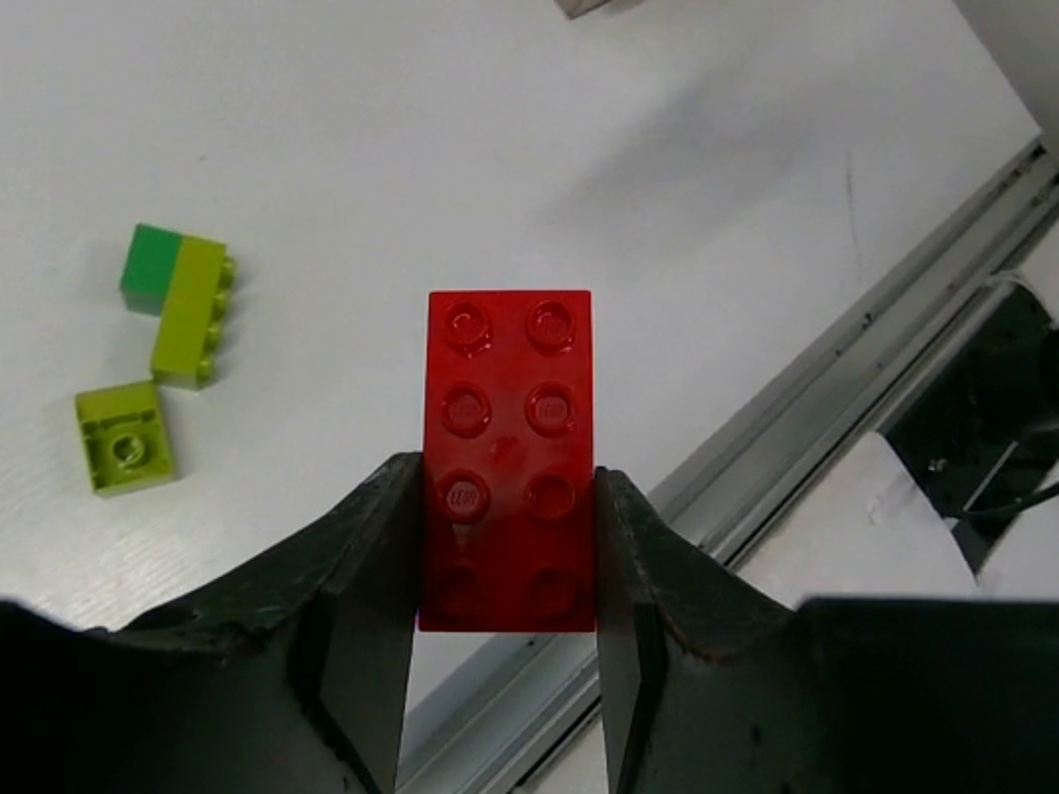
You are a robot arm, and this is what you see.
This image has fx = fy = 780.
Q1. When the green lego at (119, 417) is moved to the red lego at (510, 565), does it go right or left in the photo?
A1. right

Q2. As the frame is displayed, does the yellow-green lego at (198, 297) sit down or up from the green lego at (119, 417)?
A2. up

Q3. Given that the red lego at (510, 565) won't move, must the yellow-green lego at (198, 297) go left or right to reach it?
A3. right

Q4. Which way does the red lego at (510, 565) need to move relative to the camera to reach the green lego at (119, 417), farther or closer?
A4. farther

